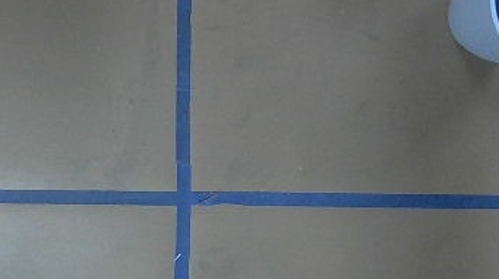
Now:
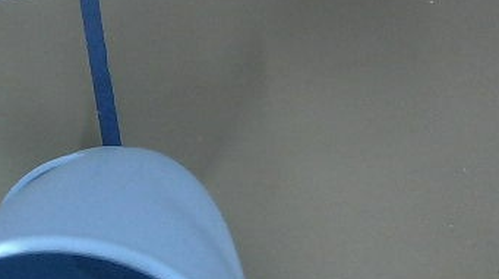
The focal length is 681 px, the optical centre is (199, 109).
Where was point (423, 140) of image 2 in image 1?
[70, 21]
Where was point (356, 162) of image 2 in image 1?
[18, 29]
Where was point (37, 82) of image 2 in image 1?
out of view
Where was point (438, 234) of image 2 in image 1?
[71, 94]
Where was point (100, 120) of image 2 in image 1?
out of view
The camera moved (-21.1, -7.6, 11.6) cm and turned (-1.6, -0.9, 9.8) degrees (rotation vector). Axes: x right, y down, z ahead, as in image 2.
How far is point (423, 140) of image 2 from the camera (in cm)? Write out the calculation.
Same point in image 1: (70, 21)
Lens distortion: small
With the camera's turn undone = (70, 21) rotated by (1.6, 0.9, -9.8) degrees = (66, 24)
Shift in x = 66 − 423 = -357 px
Pixels from centre = 66 − 199 = -133 px
Depth = (focal length × move right − pixels from centre × move ahead) ÷ shift = (681 × (-21.1) − (-133) × 11.6) ÷ (-357) = (-14369.1 − (-1542.8)) ÷ (-357) = -12826.3 ÷ (-357) = 35.9 cm
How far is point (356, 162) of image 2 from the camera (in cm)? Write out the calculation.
Same point in image 1: (18, 29)
Lens distortion: small
With the camera's turn undone = (18, 29) rotated by (1.6, 0.9, -9.8) degrees = (16, 41)
Shift in x = 16 − 356 = -340 px
Pixels from centre = 16 − 199 = -183 px
Depth = (focal length × move right − pixels from centre × move ahead) ÷ shift = (681 × (-21.1) − (-183) × 11.6) ÷ (-340) = (-14369.1 − (-2122.8)) ÷ (-340) = -12246.3 ÷ (-340) = 36.0 cm
